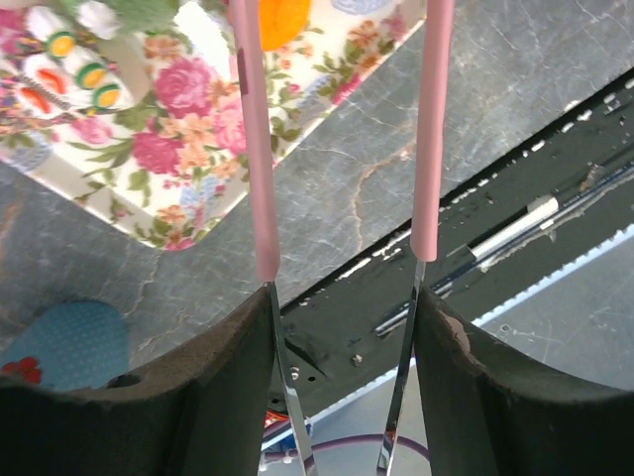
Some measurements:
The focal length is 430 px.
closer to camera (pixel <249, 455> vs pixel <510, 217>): pixel <249, 455>
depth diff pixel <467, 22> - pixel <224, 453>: 138 mm
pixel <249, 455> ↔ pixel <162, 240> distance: 183 mm
